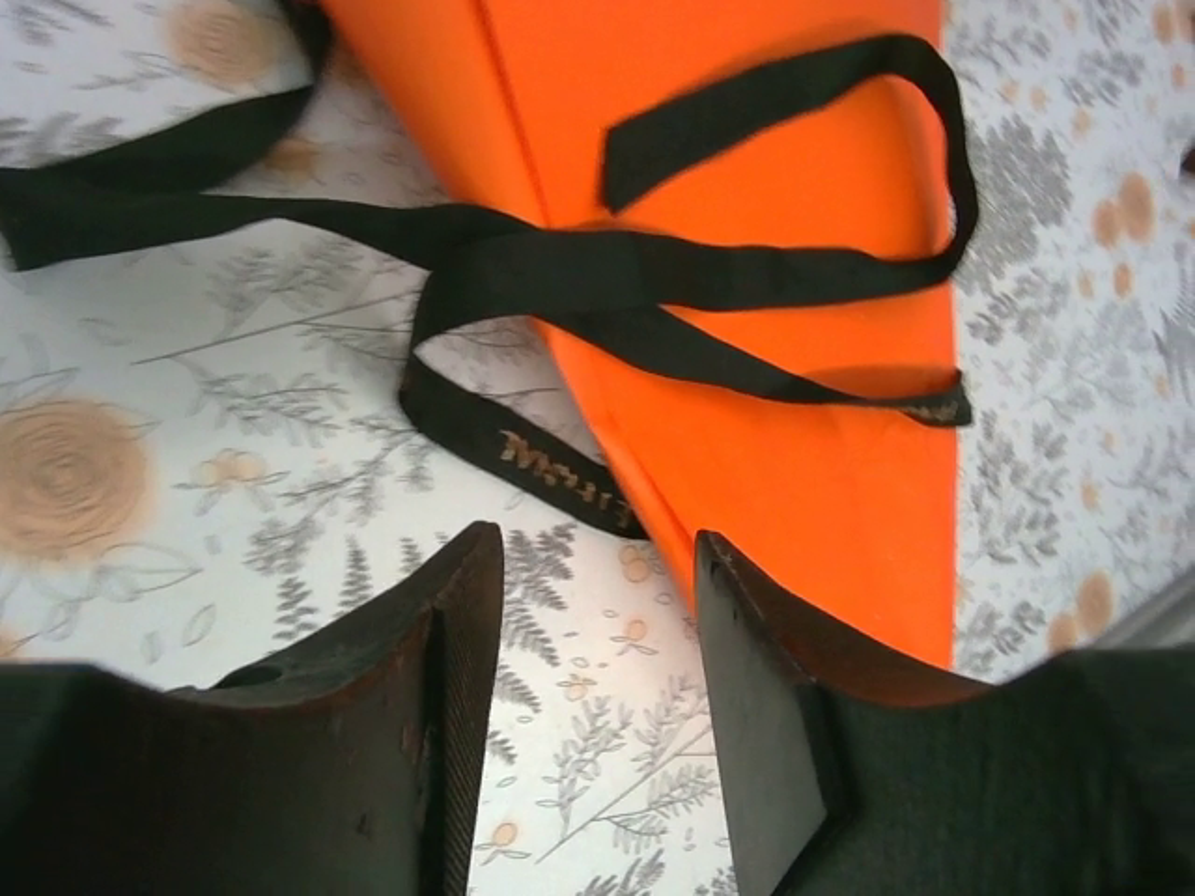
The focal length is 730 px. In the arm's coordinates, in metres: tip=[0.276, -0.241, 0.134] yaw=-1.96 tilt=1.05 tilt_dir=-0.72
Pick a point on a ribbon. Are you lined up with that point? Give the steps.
Ribbon: pixel (617, 280)
Spot straight below the gripper: (430, 532)
Error right in the picture ≈ 0.043 m
Error up in the picture ≈ 0.080 m
Picture right, in the arm's axes = (cos(yaw), sin(yaw)) = (cos(-1.96), sin(-1.96)) = (-0.379, -0.925)
Picture up, in the arm's axes = (-sin(yaw), cos(yaw)) = (0.925, -0.379)
Move = error right * picture right + error up * picture up = 0.043 * (-0.379, -0.925) + 0.080 * (0.925, -0.379) = (0.058, -0.070) m
Target = tip + move = (0.276, -0.241) + (0.058, -0.070) = (0.334, -0.311) m
Length of the move = sqrt(0.058^2 + (-0.070)^2) = 0.091 m
Lined up (within 0.02 m)? 0.091 >= 0.02, so no
